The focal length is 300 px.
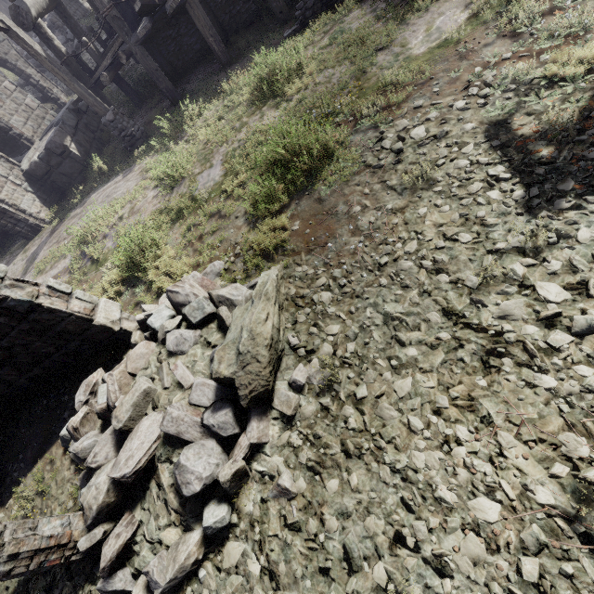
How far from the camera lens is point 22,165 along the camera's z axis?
462 inches

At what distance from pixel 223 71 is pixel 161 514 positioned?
41.3 ft

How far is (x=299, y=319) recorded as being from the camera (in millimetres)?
4312

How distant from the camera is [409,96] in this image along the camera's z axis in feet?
17.7

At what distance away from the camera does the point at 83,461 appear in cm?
496

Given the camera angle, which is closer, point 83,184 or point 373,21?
point 373,21

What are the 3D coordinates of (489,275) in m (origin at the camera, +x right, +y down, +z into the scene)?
(2.21, -0.25, 3.41)

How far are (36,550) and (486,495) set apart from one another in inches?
200

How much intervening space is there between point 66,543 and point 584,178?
25.3 feet

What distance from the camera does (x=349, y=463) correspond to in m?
3.28

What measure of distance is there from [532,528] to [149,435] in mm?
4090

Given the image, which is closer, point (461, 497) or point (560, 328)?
point (461, 497)

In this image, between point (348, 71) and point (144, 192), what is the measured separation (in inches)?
243

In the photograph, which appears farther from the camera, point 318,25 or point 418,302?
point 318,25

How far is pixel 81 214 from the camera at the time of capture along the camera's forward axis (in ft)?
32.9

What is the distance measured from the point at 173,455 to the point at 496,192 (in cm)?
534

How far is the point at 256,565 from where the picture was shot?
3266mm

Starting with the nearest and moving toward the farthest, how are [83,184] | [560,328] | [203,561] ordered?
[560,328]
[203,561]
[83,184]

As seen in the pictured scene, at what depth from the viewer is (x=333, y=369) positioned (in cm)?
379

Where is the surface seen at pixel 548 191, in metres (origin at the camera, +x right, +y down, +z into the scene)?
(2.98, -1.25, 3.53)

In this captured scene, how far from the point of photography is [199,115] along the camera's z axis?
931 centimetres

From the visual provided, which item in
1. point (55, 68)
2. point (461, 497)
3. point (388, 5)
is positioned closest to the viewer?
point (461, 497)

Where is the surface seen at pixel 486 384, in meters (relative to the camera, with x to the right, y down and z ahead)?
(1.91, 0.88, 2.99)
